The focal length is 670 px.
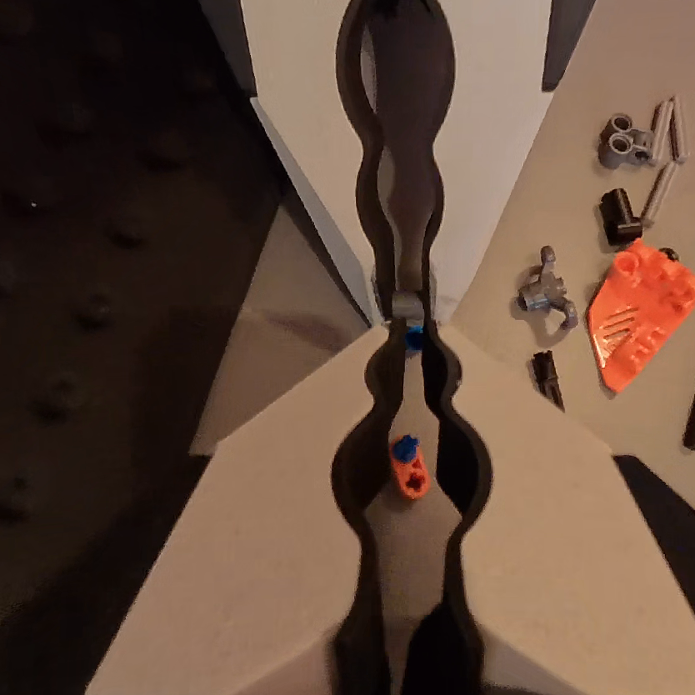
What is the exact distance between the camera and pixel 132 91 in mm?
179

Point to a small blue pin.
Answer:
(412, 335)

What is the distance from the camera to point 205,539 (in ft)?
0.27

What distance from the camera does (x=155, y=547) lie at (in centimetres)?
8.1

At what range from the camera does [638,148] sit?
20.1 centimetres

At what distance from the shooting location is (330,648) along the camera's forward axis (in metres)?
0.07

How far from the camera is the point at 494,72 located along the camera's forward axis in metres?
0.14

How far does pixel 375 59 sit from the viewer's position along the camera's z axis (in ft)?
0.70

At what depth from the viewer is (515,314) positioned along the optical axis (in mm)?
187
